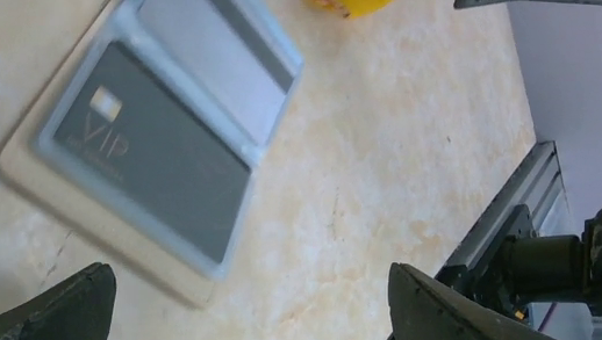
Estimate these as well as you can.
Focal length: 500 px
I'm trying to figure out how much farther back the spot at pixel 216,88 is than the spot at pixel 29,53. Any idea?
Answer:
Approx. 60 mm
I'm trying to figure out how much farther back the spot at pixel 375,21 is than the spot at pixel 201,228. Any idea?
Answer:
Approx. 179 mm
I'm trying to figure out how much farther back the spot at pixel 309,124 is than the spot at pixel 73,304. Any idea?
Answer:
Approx. 190 mm
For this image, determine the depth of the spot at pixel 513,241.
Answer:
Approx. 501 mm
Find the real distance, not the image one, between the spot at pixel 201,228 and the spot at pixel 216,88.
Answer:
Approx. 66 mm
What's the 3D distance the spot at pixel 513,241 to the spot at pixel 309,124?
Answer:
Approx. 300 mm
